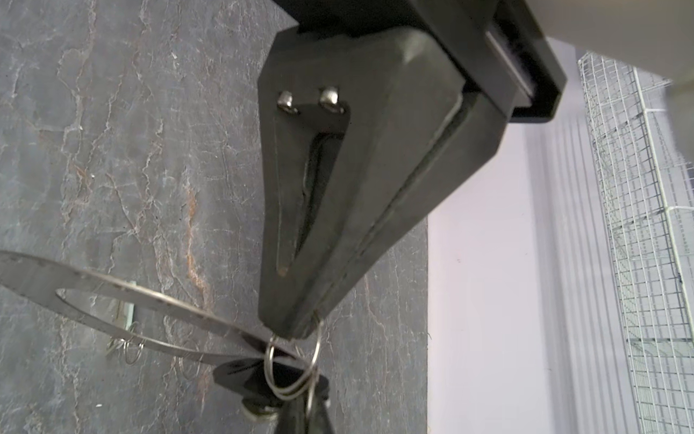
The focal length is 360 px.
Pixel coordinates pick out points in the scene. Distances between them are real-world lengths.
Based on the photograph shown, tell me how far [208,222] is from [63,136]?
0.128 metres

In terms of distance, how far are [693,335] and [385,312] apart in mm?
302

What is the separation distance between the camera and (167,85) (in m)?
0.306

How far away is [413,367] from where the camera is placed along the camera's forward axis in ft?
1.867

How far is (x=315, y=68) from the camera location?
3.86 inches

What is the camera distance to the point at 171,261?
0.931 feet

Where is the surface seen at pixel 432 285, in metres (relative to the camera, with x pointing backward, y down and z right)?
(-0.679, 0.115, 0.149)

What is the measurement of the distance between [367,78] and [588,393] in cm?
59.0

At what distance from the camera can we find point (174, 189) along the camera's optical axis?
296 millimetres

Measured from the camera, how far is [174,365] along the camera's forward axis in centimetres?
27.4

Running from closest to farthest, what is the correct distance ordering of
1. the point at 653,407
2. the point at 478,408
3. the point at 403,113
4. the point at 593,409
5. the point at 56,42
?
the point at 403,113, the point at 56,42, the point at 653,407, the point at 593,409, the point at 478,408

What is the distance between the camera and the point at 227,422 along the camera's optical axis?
0.304 metres

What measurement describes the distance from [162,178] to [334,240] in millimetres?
251

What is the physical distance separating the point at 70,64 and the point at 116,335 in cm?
19.1

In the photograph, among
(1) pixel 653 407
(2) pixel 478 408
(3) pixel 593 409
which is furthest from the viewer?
(2) pixel 478 408

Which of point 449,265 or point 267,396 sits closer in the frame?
point 267,396

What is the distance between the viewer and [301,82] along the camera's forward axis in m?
0.103

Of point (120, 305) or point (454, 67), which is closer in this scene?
point (454, 67)

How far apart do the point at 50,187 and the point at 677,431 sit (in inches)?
21.26

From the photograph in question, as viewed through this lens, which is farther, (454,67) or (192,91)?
(192,91)

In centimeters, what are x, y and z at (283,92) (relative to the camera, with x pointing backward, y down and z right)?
(-10.9, -3.6, -2.0)

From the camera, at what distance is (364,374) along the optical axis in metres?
0.471

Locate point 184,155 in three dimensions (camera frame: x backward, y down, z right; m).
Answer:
(-0.309, -0.052, -0.147)
